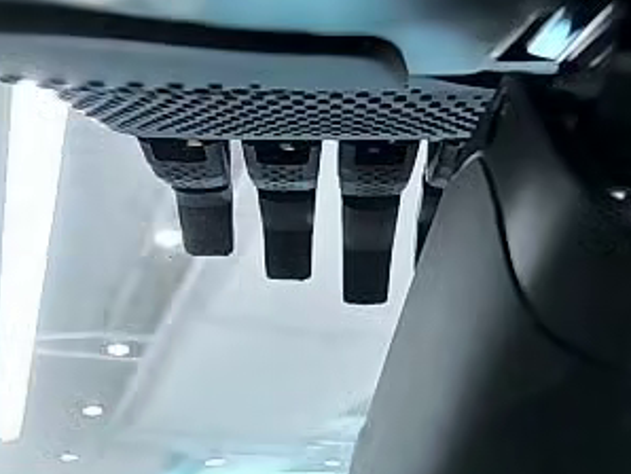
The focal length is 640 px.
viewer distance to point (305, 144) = 13.5 cm
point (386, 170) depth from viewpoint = 14.6 cm
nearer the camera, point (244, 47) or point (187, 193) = Point (244, 47)
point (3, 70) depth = 6.9 cm
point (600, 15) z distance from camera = 5.0 cm
